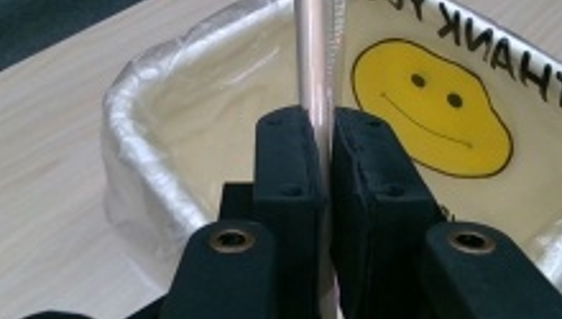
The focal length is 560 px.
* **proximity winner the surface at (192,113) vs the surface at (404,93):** The surface at (192,113).
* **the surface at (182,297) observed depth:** 6.2 centimeters.
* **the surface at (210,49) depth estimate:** 23.2 centimeters.
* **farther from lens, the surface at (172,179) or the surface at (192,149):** The surface at (192,149).
